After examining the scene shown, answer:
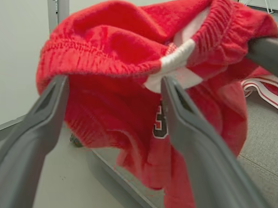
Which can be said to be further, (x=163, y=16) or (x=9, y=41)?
(x=9, y=41)

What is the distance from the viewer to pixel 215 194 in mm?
66

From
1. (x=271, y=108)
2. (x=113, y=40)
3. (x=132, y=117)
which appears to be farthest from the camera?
(x=271, y=108)

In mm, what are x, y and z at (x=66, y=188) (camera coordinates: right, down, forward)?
(-203, 237, 662)

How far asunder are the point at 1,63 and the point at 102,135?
2.091 feet

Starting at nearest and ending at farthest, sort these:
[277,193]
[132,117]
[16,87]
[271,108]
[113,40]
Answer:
[113,40]
[132,117]
[277,193]
[271,108]
[16,87]

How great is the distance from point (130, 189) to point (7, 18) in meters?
0.563

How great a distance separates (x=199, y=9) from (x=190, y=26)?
0.042ft

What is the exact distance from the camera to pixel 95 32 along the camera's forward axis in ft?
0.389

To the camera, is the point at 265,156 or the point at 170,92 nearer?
the point at 170,92

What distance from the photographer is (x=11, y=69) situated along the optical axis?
66.1 centimetres

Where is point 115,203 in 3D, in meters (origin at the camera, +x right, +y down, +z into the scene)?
(-0.065, 0.266, 0.655)

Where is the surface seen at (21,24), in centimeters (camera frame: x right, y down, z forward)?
(-34.5, -23.4, 62.5)

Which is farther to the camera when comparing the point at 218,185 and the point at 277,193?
the point at 277,193

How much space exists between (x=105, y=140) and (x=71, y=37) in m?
0.064

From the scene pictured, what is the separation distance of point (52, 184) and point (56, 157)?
9.6 cm

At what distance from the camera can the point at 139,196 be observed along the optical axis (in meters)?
0.556

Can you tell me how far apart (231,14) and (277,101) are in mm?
357

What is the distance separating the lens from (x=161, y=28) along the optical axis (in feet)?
0.482

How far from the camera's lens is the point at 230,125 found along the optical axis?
0.618 feet

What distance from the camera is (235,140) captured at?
0.191 meters

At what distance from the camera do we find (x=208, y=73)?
0.491ft

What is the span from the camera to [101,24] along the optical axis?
0.124m
